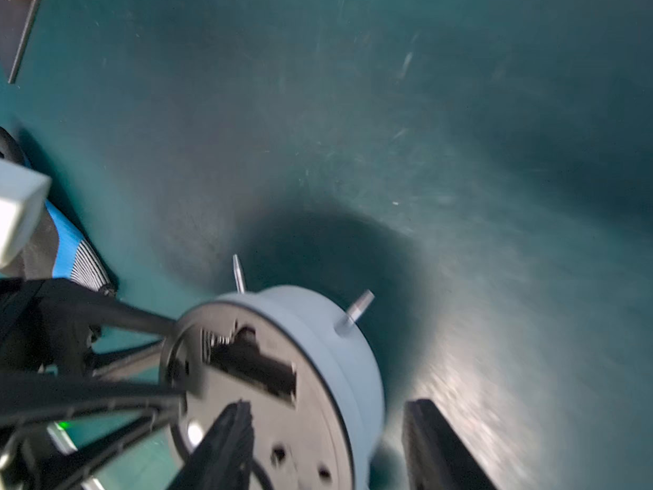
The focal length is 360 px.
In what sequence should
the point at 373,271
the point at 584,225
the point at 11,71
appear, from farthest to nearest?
the point at 11,71, the point at 373,271, the point at 584,225

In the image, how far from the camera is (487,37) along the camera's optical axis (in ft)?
0.455

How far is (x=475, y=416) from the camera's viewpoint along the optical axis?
0.167 metres

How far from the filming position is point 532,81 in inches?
5.28

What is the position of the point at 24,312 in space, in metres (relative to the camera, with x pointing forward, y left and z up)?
(0.167, 0.143, -0.029)

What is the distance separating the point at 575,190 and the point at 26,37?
45.5 centimetres

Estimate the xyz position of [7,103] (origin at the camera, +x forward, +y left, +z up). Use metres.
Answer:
(0.368, 0.343, 0.142)

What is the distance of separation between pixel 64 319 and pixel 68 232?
6.81 inches

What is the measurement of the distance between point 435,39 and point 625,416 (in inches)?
6.14

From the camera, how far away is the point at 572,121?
0.130 metres

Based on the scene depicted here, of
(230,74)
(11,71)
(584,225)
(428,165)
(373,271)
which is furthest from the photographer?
(11,71)

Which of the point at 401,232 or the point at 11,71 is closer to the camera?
the point at 401,232

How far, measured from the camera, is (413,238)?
167 mm

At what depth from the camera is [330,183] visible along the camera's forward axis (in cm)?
18.4

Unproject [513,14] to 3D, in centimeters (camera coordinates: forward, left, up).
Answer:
(13.3, -7.1, 8.2)

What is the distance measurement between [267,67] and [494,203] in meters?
0.135

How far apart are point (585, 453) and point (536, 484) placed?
25mm

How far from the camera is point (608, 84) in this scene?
12.4 centimetres

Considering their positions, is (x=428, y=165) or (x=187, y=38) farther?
(x=187, y=38)

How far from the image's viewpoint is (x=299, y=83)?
0.184 m

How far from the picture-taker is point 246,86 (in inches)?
7.95

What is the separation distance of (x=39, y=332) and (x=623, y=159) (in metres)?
0.264
